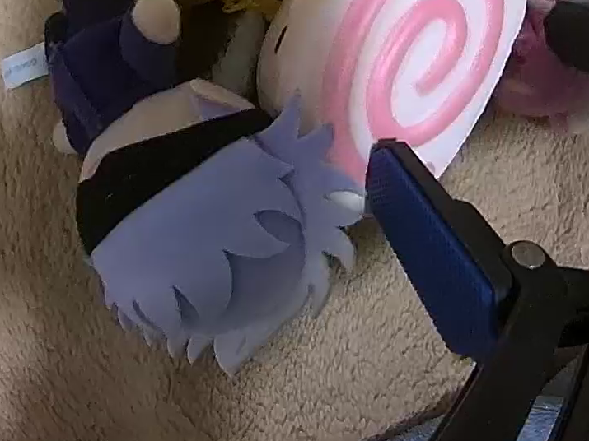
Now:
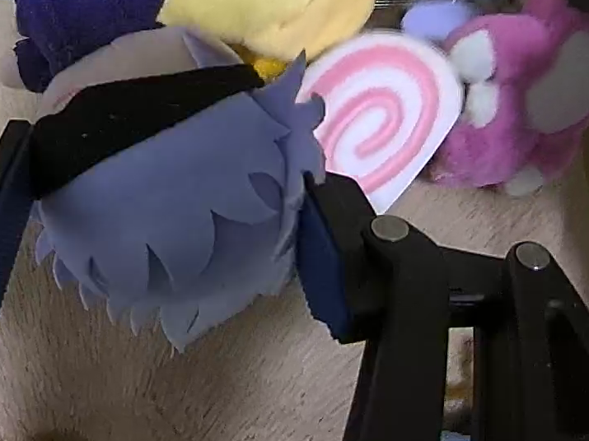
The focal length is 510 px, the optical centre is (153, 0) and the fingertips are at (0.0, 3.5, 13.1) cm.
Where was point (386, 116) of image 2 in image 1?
[447, 32]
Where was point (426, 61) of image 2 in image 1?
out of view
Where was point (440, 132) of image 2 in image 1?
[507, 41]
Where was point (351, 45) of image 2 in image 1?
out of view
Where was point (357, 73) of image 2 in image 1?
out of view
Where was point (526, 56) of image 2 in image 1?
out of view
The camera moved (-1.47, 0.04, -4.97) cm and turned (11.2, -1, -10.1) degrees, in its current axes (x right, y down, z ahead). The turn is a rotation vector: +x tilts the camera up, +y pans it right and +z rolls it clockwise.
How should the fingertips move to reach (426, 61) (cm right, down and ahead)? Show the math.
Same point in image 1: out of view, so can't triangulate
Estimated depth ≈ 15.6 cm
Right of the camera ≈ 9.4 cm
Down from the camera ≈ 2.1 cm
Offset = (right, down, depth) − fingertips = (9.4, 2.1, 15.6) − (0.0, 3.5, 13.1) = (9.4, -1.4, 2.5) cm
Is that point where the fingertips would close? no
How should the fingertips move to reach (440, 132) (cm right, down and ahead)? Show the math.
Same point in image 1: (507, 41)
Lens distortion: too large to triangulate
Estimated depth ≈ 14.8 cm
Right of the camera ≈ 9.7 cm
Down from the camera ≈ 4.5 cm
Offset = (right, down, depth) − fingertips = (9.7, 4.5, 14.8) − (0.0, 3.5, 13.1) = (9.7, 1.0, 1.7) cm
Is that point where the fingertips would close? no
